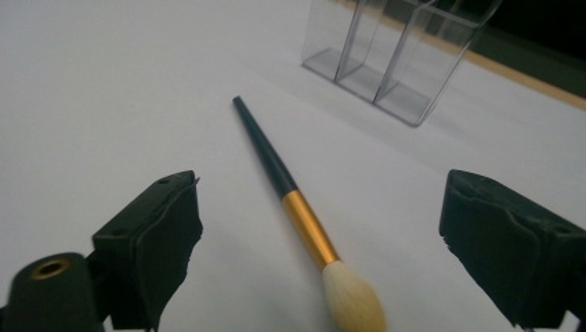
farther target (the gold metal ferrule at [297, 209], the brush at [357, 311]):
gold metal ferrule
